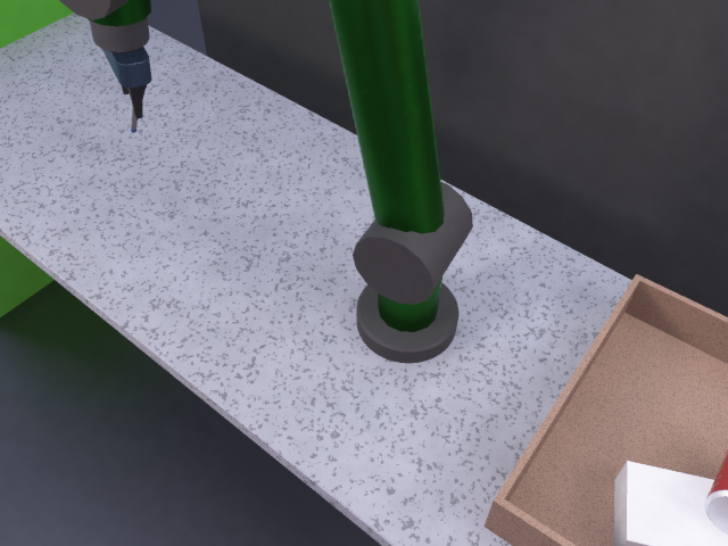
Prompt: Give me the depth of the spot at pixel (100,38).
[A] 873 mm
[B] 436 mm
Response: A

Prompt: Let me know how far beyond the spot at pixel (717,419) the spot at pixel (29,225) sits along the viewing direction.
[A] 359 mm
[B] 216 mm
Response: B

Prompt: Depth reading at the spot at pixel (258,42)?
[A] 3513 mm
[B] 1770 mm
Response: B

